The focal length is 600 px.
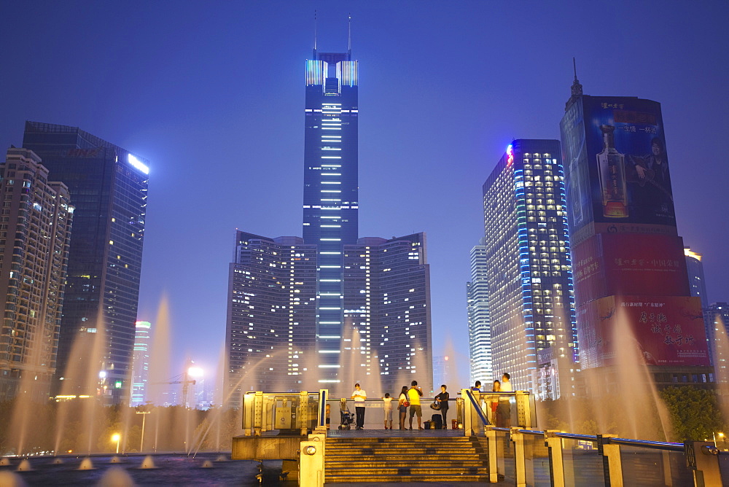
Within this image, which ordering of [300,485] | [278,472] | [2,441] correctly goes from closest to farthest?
[300,485]
[278,472]
[2,441]

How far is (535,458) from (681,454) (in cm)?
511

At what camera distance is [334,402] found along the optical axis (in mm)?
27500

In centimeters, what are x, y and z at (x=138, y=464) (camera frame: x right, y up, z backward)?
(-1433, -1405, -3828)

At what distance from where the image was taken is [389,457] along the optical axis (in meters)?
19.0

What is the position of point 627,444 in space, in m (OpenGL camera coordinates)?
(3.95, -3.02, -9.05)

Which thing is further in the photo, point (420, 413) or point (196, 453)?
point (196, 453)

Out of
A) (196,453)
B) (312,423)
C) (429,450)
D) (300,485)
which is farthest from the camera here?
(196,453)

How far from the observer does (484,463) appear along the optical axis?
18.5 meters

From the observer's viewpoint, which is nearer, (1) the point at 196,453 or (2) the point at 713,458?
(2) the point at 713,458

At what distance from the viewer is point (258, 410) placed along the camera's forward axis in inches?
867

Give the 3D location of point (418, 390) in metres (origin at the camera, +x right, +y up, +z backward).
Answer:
(2.36, -6.39, -26.20)

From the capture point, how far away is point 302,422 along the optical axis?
74.6ft

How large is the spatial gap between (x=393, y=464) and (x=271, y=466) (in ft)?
59.2

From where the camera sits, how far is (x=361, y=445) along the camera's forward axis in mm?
19844

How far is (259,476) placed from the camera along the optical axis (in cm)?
2583

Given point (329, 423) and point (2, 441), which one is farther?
point (2, 441)

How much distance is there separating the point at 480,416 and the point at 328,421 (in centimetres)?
747

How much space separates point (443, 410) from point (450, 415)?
38253mm

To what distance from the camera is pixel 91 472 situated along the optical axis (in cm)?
3328

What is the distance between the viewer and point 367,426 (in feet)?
121

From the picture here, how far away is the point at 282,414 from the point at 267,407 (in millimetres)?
756

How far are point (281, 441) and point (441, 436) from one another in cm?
560
